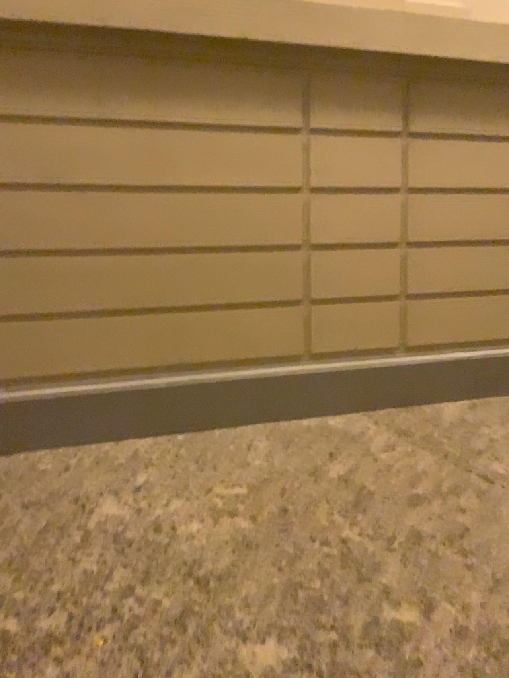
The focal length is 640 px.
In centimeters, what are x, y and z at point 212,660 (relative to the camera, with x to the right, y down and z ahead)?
(-10, 73, 146)

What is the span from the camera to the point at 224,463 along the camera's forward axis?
9.22 ft

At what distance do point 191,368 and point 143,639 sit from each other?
6.07 ft

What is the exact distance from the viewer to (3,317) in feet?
9.66

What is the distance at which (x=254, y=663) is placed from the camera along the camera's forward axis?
145 cm

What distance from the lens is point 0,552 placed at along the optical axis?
201 centimetres

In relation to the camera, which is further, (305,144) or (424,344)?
(424,344)

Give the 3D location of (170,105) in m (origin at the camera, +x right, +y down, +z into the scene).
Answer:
(-0.41, -1.15, 3.10)

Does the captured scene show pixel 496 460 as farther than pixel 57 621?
Yes

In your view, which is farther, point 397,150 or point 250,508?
point 397,150

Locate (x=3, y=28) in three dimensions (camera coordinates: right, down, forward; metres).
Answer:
(-1.11, -1.38, 2.76)

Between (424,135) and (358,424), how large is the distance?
1685 mm

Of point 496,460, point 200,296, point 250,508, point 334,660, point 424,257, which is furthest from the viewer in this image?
point 424,257

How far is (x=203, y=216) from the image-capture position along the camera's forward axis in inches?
127

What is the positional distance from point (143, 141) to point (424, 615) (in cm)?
240

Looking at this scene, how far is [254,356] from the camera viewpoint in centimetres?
342

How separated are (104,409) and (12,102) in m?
1.49

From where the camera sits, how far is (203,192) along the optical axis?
3209mm

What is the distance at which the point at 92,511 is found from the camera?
2.31m

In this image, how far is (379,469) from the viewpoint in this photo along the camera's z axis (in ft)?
8.85

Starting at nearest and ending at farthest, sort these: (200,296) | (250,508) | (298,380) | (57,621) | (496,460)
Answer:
(57,621) < (250,508) < (496,460) < (200,296) < (298,380)

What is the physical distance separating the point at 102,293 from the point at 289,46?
1.59m

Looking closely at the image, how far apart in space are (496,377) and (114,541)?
2610mm
